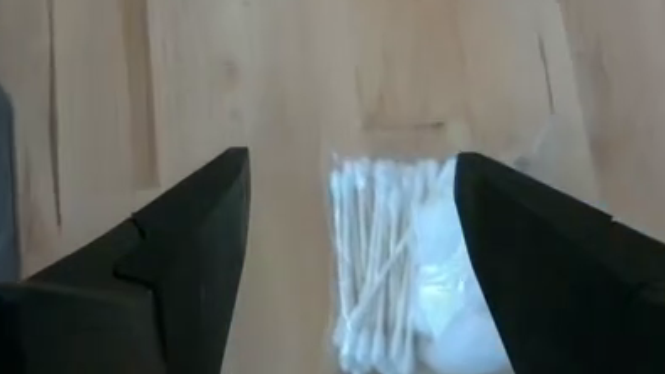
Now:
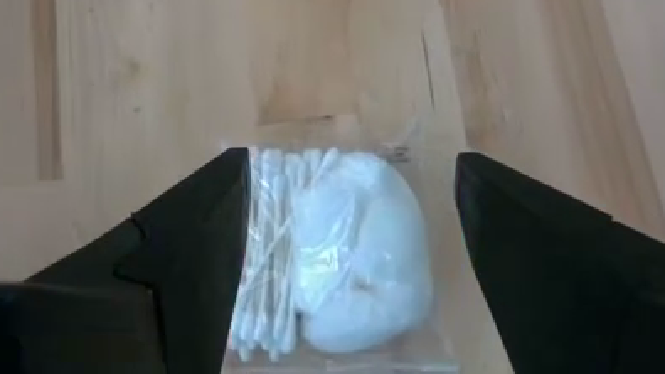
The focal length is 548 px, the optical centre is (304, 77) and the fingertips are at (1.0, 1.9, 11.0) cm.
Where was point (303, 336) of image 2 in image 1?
[422, 360]
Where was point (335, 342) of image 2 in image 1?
[458, 367]
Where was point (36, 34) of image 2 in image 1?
[128, 35]
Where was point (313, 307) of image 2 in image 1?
[436, 330]
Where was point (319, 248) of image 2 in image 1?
[441, 268]
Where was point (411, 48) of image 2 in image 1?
[528, 50]
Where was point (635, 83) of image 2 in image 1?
out of view
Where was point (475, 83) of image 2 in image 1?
[599, 88]
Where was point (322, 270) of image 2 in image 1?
[445, 291]
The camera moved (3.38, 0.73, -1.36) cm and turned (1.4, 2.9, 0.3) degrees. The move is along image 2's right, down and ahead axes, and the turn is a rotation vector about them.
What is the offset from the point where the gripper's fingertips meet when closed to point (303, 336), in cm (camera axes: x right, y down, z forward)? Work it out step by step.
Same point in image 1: (422, 360)
Lens distortion: small
Without the rotation = (422, 360) rotated by (-1.4, -2.9, -0.3) degrees = (396, 374)
Disparity in x = 396 - 303 = 93 px
Pixels from centre = 396 - 304 = 92 px
Depth = (focal length * move right - pixels from centre * move ahead) / disparity = (548 * 3.38 - 92 * (-1.36)) / 93 = (1852.24 - (-125.12)) / 93 = 1977.36 / 93 = 21.3 cm
Right of the camera = (x - centre x) * depth / focal length = (303 - 304) * 21.3 / 548 = 0.0 cm
Down from the camera = (y - centre y) * depth / focal length = (336 - 77) * 21.3 / 548 = 10.1 cm
Offset = (right, down, depth) - fingertips = (0.0, 10.1, 21.3) - (1.0, 1.9, 11.0) = (-1.0, 8.2, 10.3) cm
Between the fingers? no
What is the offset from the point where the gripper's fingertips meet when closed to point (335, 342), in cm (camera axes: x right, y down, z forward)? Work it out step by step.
Same point in image 1: (458, 367)
Lens distortion: small
Without the rotation = (458, 367) rotated by (-1.4, -2.9, -0.3) degrees = (432, 380)
Disparity in x = 432 - 335 = 97 px
Pixels from centre = 432 - 304 = 128 px
Depth = (focal length * move right - pixels from centre * move ahead) / disparity = (548 * 3.38 - 128 * (-1.36)) / 97 = (1852.24 - (-174.08)) / 97 = 2026.32 / 97 = 20.9 cm
Right of the camera = (x - centre x) * depth / focal length = (335 - 304) * 20.9 / 548 = 1.2 cm
Down from the camera = (y - centre y) * depth / focal length = (342 - 77) * 20.9 / 548 = 10.1 cm
Offset = (right, down, depth) - fingertips = (1.2, 10.1, 20.9) - (1.0, 1.9, 11.0) = (0.2, 8.2, 9.9) cm
Between the fingers? no
